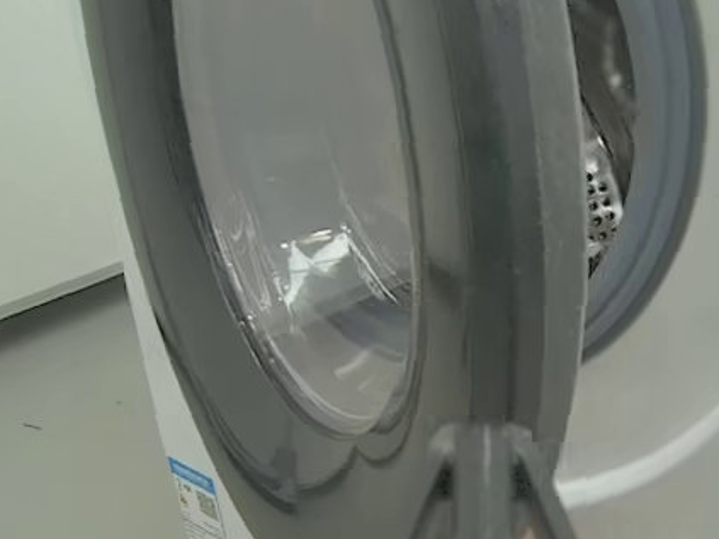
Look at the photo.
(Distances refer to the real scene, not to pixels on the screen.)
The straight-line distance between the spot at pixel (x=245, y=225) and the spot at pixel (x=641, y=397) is 27.7 cm.
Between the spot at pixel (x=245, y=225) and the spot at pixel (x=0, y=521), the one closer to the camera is the spot at pixel (x=245, y=225).
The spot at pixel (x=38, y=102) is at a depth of 126.4 cm.
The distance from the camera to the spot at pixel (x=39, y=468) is 100.9 cm.
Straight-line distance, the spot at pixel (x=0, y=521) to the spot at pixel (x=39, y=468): 10.4 cm.
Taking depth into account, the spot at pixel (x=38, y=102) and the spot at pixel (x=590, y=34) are 104.3 cm apart.
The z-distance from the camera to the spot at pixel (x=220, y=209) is 57.5 cm.
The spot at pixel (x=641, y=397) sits 42.0 cm from the camera.
